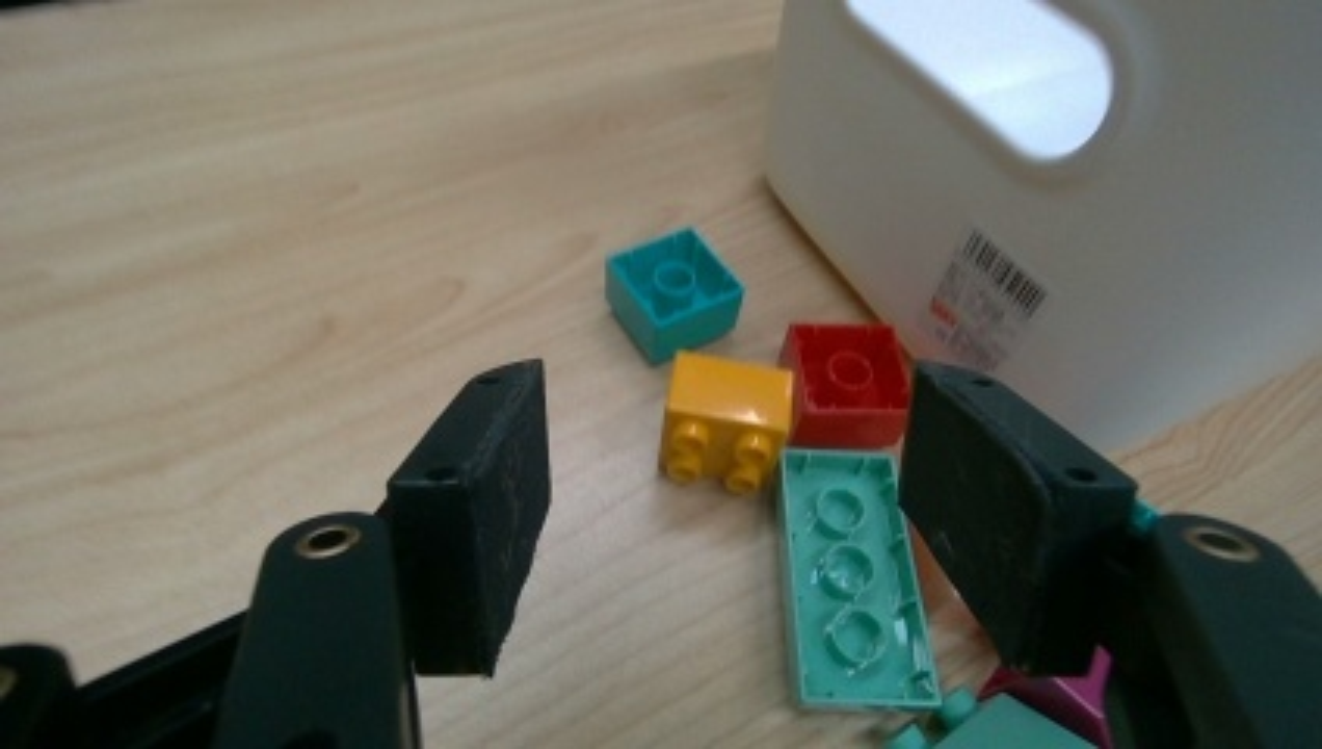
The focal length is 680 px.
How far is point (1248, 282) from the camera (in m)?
0.129
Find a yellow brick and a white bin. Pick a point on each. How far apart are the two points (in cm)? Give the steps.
Yellow brick: at (728, 419), depth ≈ 16.9 cm
White bin: at (1092, 235), depth ≈ 14.0 cm
Gap in the image plane ≈ 8.4 cm
Depth gap = 16.9 - 14.0 = 2.9 cm
Total distance = sqrt(gap in the image plane^2 + depth gap^2) = sqrt(8.4^2 + 2.9^2) = 8.9 cm
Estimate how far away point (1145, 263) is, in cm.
13.5
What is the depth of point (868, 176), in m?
0.196
